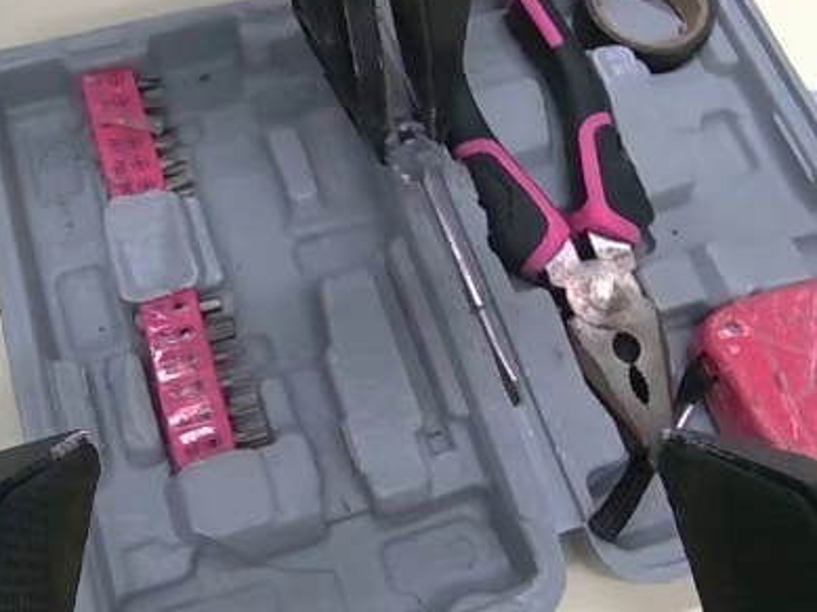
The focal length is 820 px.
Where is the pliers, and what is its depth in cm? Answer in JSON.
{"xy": [580, 251], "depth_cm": 23.5}
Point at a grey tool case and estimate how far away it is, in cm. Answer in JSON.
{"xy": [263, 581], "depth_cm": 20.2}
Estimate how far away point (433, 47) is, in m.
0.187
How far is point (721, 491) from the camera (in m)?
0.088
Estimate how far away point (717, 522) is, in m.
0.089
